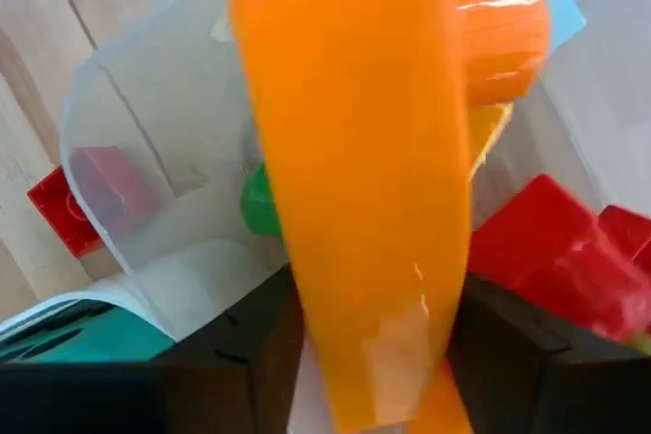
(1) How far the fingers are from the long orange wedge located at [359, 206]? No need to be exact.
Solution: 4 cm
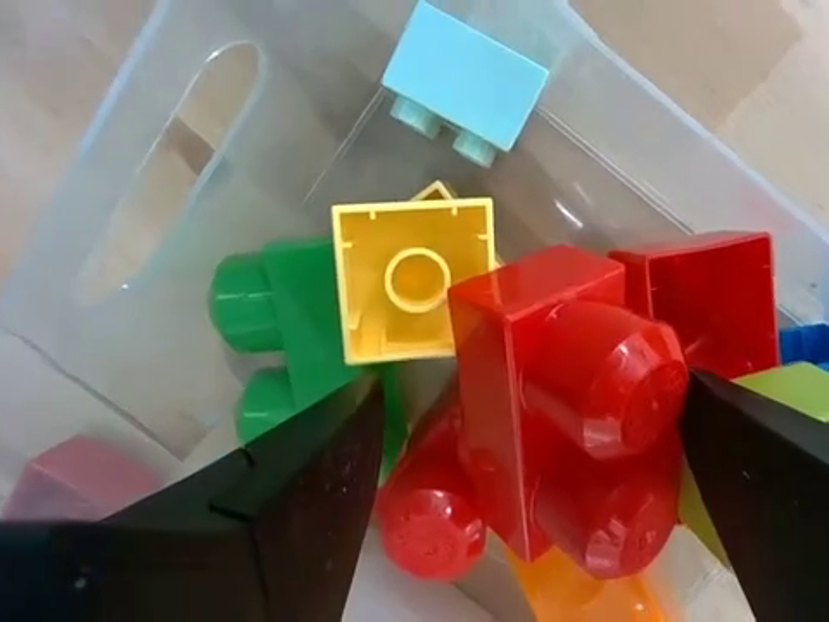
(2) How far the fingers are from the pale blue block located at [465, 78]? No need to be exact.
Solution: 7 cm
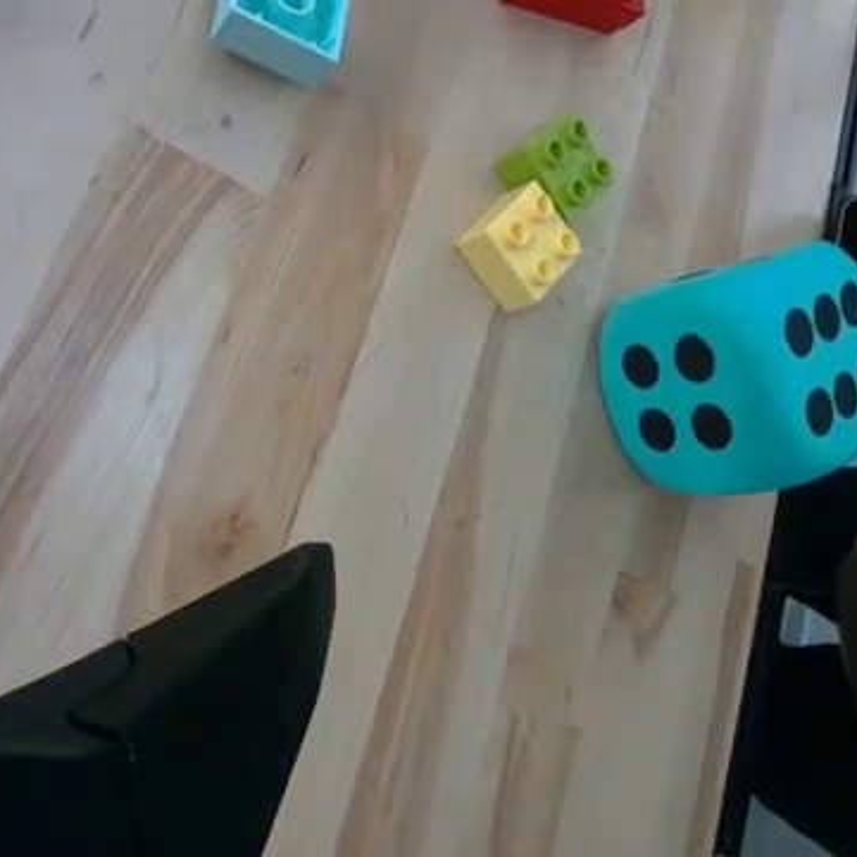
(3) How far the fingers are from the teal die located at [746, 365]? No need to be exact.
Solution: 17 cm
